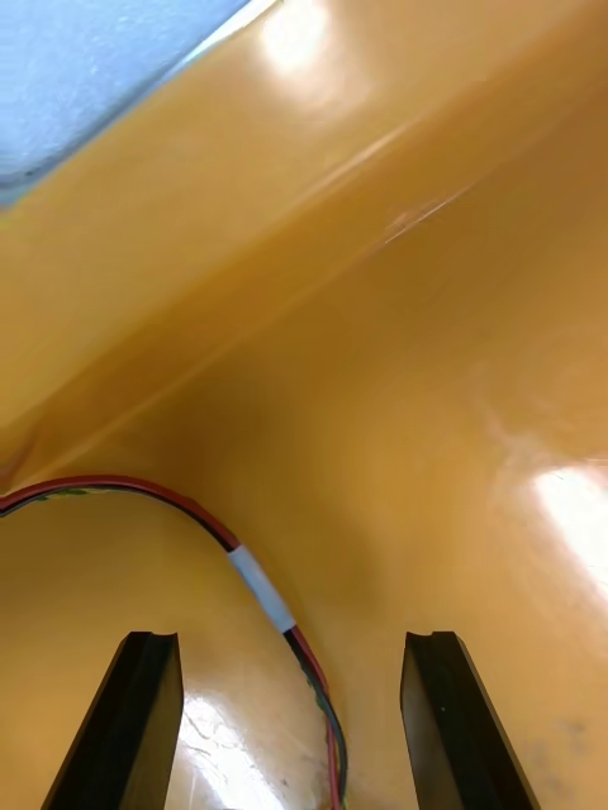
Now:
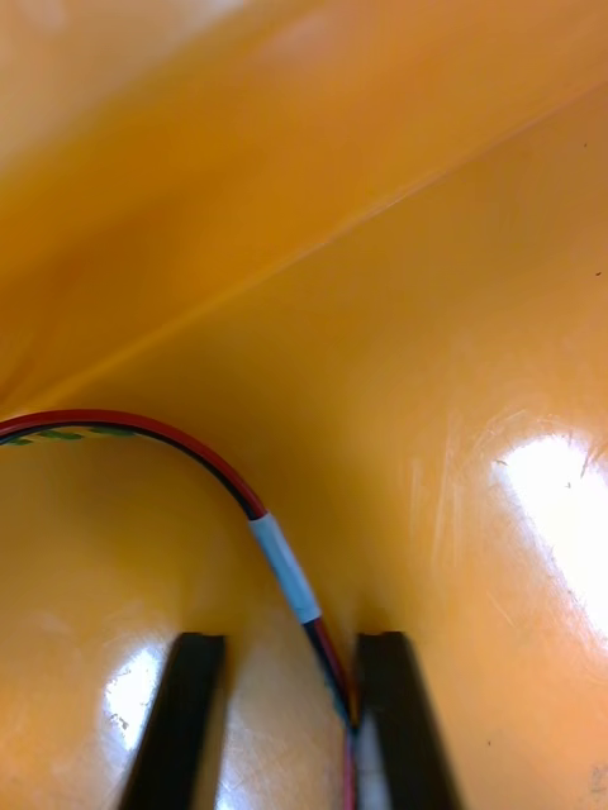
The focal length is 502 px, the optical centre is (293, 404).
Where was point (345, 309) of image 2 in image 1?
[289, 376]
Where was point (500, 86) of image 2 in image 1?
[398, 190]
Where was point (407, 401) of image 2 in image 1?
[346, 446]
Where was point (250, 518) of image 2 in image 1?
[227, 550]
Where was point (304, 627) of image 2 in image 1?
[284, 636]
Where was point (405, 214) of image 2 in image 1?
[331, 297]
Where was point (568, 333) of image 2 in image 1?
[474, 381]
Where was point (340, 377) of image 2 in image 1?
[290, 431]
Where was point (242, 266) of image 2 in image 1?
[204, 348]
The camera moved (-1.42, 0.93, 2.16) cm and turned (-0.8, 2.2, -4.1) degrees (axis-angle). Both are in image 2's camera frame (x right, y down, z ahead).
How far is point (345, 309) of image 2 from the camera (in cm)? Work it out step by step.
In image 1: (289, 376)
Lens distortion: small
Corrected for the turn = (289, 376) rotated by (0.8, -2.2, 4.1) degrees = (272, 368)
Shift in x = 272 − 345 = -73 px
Pixels from centre = 272 − 293 = -21 px
Depth = (focal length × move right − pixels from centre × move ahead) ÷ shift = (502 × (-1.42) − (-21) × 2.16) ÷ (-73) = (-712.84 − (-45.36)) ÷ (-73) = -667.48 ÷ (-73) = 9.1 cm
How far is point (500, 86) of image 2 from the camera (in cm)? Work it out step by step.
In image 1: (398, 190)
Lens distortion: small
Corrected for the turn = (398, 190) rotated by (0.8, -2.2, 4.1) degrees = (394, 191)
Shift in x = 394 − 500 = -106 px
Pixels from centre = 394 − 293 = 101 px
Depth = (focal length × move right − pixels from centre × move ahead) ÷ shift = (502 × (-1.42) − 101 × 2.16) ÷ (-106) = (-712.84 − 218.16) ÷ (-106) = -931 ÷ (-106) = 8.8 cm
